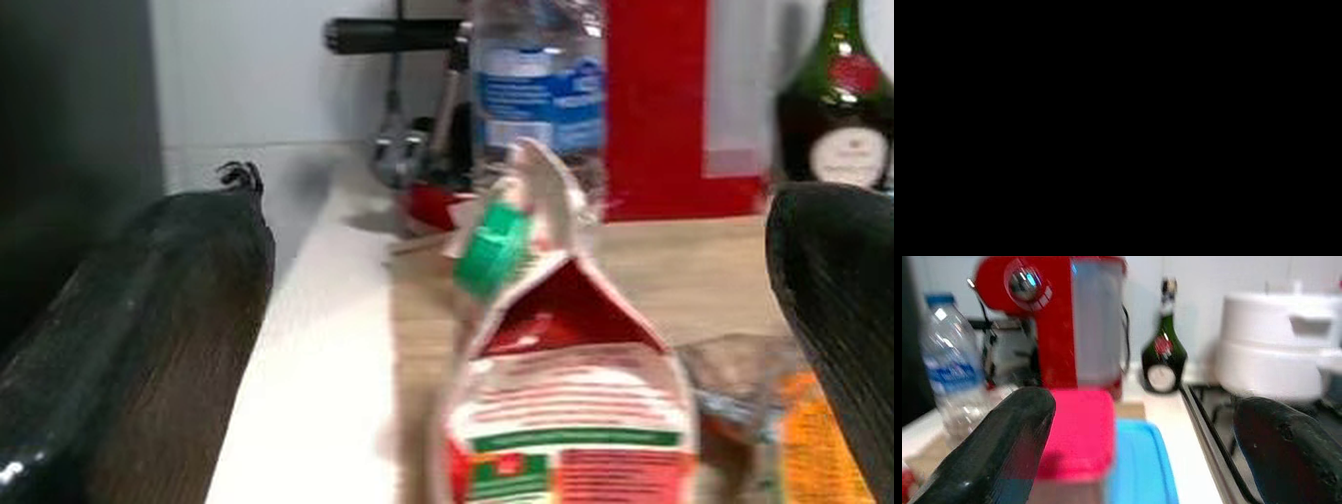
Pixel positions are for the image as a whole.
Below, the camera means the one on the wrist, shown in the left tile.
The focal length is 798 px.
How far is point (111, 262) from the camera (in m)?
0.072
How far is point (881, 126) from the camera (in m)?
0.609
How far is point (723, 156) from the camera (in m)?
0.519
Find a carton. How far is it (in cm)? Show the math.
Location: (567, 447)
Edges: (451, 374), (671, 353)
Apparent size = sqrt((671 - 451)^2 + (374 - 353)^2) = 221 px
True size: about 5.9 cm
Depth = focal length * true size / apparent size = 798 * 5.9 / 221 = 21.3 cm
